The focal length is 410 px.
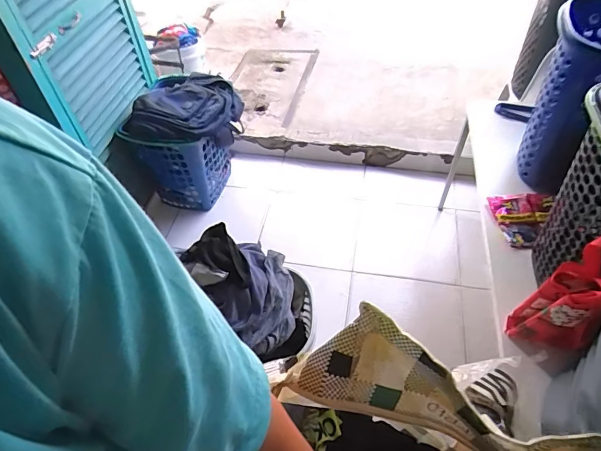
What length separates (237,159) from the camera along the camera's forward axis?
196.5cm

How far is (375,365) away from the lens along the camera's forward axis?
0.417 meters

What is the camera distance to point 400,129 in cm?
213.2

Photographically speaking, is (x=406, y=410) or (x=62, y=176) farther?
(x=406, y=410)

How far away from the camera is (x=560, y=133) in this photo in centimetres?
99.4

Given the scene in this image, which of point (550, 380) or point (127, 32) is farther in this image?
point (127, 32)

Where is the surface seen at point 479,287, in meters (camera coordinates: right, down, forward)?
(0.633, 0.222, 1.489)

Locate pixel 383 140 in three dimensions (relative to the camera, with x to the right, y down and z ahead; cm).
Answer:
(37.9, -39.1, 194.4)

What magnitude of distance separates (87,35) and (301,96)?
1139mm

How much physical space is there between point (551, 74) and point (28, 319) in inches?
43.62

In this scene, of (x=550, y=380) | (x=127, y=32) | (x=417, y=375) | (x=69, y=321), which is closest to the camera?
(x=69, y=321)

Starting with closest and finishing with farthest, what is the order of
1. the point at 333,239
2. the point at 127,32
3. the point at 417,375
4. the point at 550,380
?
the point at 417,375 → the point at 550,380 → the point at 127,32 → the point at 333,239

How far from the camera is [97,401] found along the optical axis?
19.9cm

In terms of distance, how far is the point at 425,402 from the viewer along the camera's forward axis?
432mm

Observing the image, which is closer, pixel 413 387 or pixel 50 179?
pixel 50 179

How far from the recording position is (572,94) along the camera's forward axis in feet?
3.113

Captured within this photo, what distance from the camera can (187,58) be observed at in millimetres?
2145

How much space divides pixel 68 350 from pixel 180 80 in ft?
5.529

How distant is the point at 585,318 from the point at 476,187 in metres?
1.199

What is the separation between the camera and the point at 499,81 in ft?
7.053

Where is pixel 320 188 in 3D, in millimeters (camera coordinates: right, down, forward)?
(89, -167, 1891)

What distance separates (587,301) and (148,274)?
2.325 ft

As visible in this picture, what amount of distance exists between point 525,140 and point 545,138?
0.066 m
